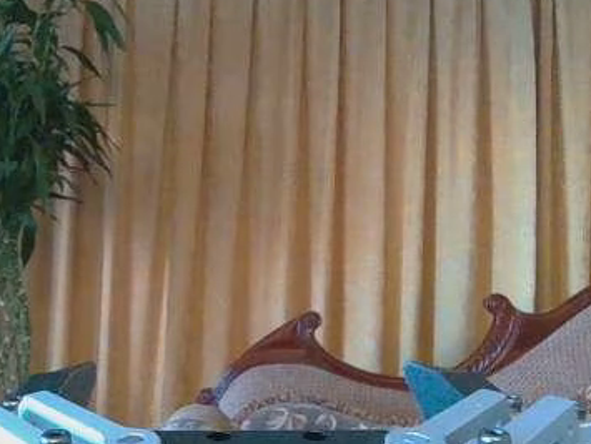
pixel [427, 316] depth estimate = 260 cm.
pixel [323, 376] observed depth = 202 cm.
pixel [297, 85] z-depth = 268 cm.
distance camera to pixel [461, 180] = 262 cm.
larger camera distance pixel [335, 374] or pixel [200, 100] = Pixel [200, 100].
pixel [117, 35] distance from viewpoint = 224 cm.
